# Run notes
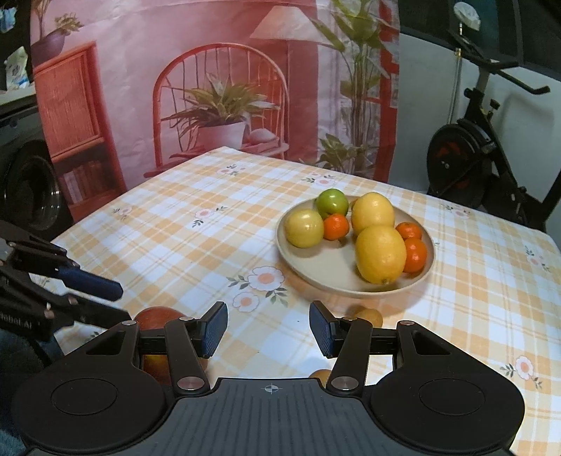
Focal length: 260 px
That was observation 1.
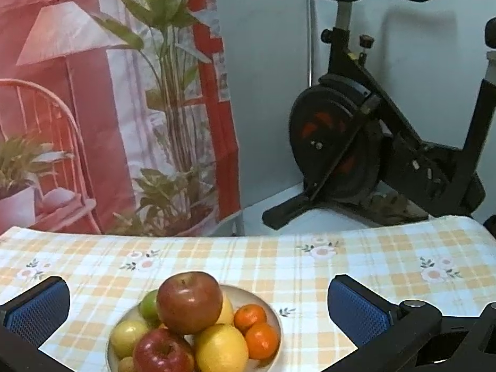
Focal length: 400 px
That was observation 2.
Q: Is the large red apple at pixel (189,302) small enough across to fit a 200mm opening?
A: Yes
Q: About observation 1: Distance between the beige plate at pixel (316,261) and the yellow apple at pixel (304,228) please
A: I'd say 40mm.
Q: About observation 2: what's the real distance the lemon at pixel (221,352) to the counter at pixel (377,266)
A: ~272mm
